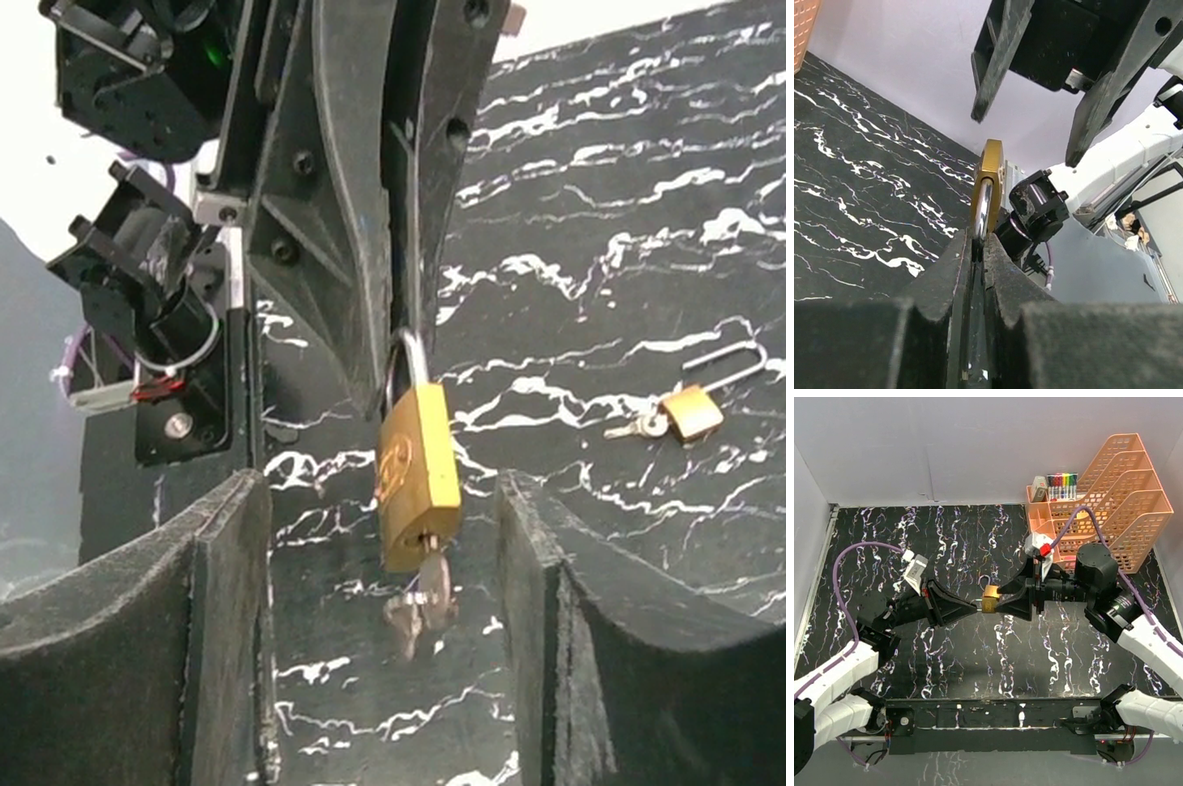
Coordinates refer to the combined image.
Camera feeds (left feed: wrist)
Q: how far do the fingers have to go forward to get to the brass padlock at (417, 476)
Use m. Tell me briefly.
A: Roughly 0.010m ahead of the tips.
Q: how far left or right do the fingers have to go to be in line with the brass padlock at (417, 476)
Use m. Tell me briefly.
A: Looks like 0.008m to the right.
